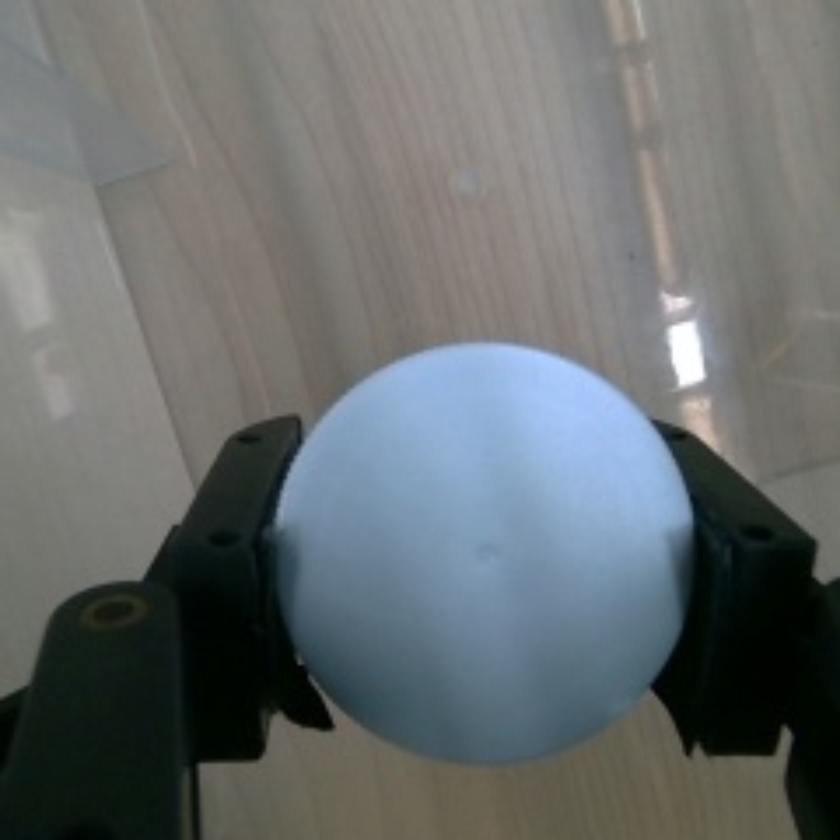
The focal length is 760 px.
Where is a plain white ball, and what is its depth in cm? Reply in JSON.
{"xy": [481, 526], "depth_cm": 7.6}
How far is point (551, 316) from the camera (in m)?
0.148
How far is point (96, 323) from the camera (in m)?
0.148
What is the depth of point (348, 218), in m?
0.145
